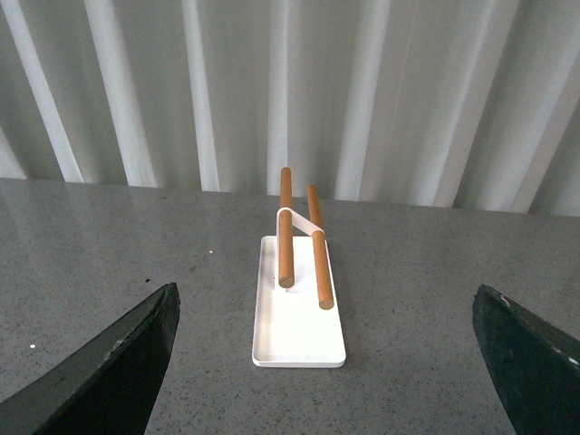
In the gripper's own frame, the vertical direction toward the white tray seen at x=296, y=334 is down.
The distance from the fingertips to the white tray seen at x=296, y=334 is 35.6 centimetres.
